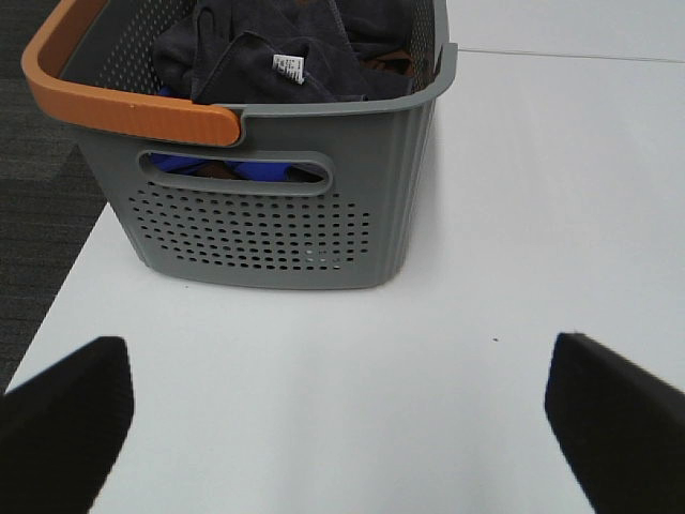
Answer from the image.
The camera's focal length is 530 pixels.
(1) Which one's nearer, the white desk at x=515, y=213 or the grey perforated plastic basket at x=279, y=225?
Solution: I'd say the grey perforated plastic basket.
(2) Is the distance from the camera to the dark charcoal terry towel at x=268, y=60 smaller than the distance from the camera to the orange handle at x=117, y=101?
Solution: Nope.
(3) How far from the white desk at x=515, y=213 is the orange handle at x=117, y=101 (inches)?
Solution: That's roughly 14.1 inches.
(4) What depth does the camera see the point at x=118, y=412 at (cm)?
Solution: 11.3 centimetres, roughly.
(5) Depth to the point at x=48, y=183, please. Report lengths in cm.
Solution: About 157.6 centimetres.
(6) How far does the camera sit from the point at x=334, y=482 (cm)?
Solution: The point at x=334, y=482 sits about 34.2 centimetres away.
